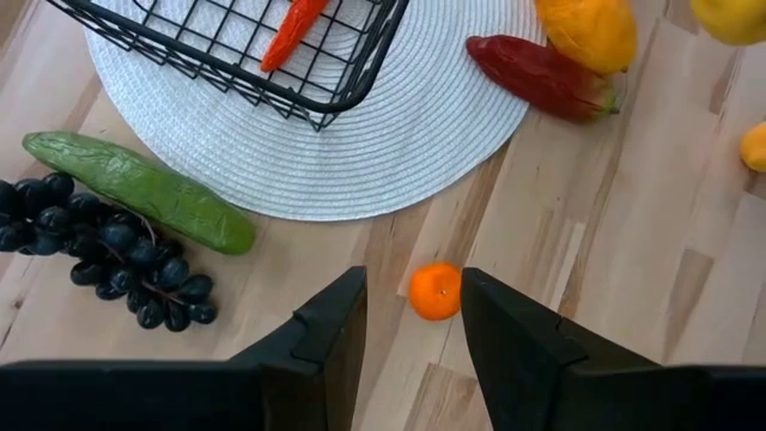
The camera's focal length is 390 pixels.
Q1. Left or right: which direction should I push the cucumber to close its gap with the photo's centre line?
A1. right

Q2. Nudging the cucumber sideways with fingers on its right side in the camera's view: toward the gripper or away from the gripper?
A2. away from the gripper

